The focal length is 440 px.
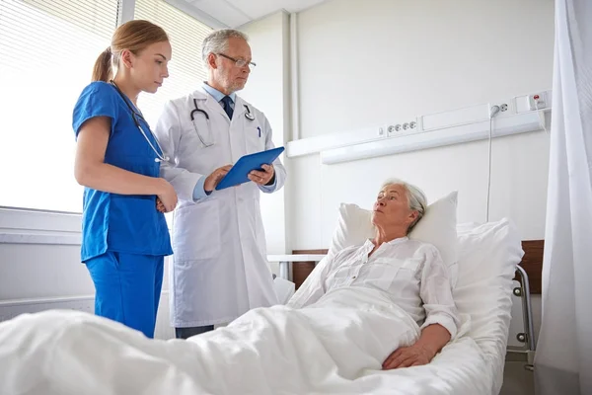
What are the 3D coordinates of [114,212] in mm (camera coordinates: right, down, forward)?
(-501, 42, 1229)

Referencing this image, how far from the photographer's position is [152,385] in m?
0.55

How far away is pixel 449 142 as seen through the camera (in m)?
2.28

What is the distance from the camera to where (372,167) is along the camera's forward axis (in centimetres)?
254

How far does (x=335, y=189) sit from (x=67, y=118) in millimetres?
1509

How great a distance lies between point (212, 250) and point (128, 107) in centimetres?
56

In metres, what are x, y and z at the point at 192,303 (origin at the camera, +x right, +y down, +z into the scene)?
(-0.36, 0.37, 1.54)

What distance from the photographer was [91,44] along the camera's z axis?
240 cm

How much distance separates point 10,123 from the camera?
2000 millimetres

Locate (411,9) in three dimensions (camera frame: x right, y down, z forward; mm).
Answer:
(667, -1082, 2555)

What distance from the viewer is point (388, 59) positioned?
2.61 metres

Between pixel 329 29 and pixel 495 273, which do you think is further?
pixel 329 29

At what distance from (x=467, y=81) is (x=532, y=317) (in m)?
1.20

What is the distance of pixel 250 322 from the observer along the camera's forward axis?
92 cm

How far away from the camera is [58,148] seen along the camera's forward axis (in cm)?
219

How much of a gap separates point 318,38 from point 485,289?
80.6 inches

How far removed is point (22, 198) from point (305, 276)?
5.03 ft

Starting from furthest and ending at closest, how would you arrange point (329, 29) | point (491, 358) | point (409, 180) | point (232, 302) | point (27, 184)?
point (329, 29) > point (409, 180) > point (27, 184) > point (232, 302) > point (491, 358)

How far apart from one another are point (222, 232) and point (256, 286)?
0.76 ft

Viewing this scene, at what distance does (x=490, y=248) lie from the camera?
1.66 meters

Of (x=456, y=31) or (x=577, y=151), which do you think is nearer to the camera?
(x=577, y=151)

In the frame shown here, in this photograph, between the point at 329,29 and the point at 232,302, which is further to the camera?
the point at 329,29

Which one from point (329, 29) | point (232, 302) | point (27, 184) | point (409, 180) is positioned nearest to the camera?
point (232, 302)
